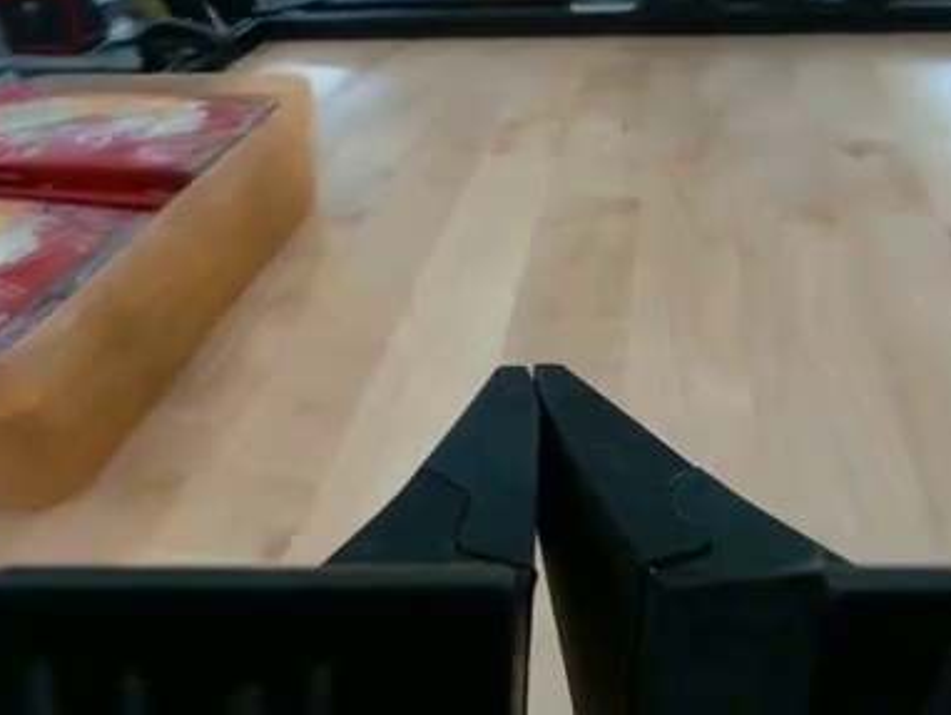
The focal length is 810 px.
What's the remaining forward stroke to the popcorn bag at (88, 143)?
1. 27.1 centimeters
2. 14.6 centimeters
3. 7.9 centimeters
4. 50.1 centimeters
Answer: 1
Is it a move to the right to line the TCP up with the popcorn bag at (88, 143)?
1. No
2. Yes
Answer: 1
